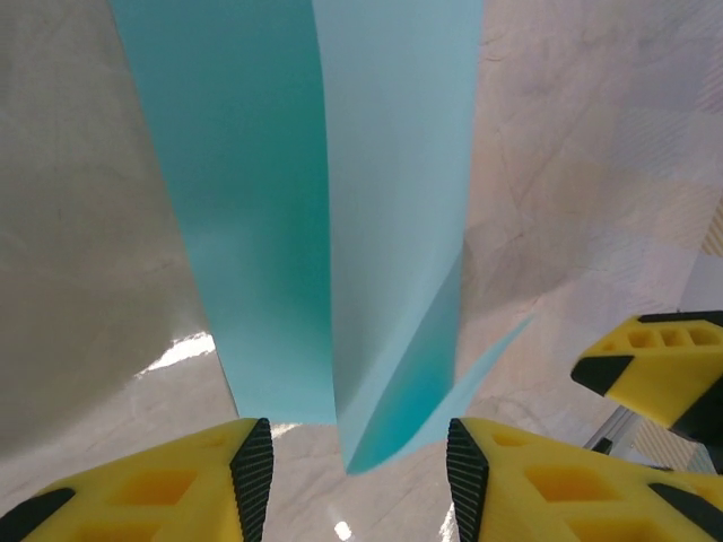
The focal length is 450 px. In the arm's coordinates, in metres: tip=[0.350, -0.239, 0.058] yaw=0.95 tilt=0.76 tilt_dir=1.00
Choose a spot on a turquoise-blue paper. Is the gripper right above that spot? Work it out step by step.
Turquoise-blue paper: pixel (310, 123)
Spot straight below the gripper: (257, 360)
Offset right in the picture: about 0.019 m
Offset up in the picture: about 0.059 m
Picture right, in the arm's axes = (cos(yaw), sin(yaw)) = (cos(0.95), sin(0.95)) = (0.582, 0.813)
Picture up, in the arm's axes = (-sin(yaw), cos(yaw)) = (-0.813, 0.582)
Move = offset right * picture right + offset up * picture up = 0.019 * (0.582, 0.813) + 0.059 * (-0.813, 0.582) = (-0.037, 0.050) m
Goal = tip + move = (0.350, -0.239) + (-0.037, 0.050) = (0.313, -0.189) m
Distance to move = sqrt((-0.037)^2 + 0.050^2) = 0.062 m
Lined up (within 0.02 m)? 0.062 >= 0.02, so no
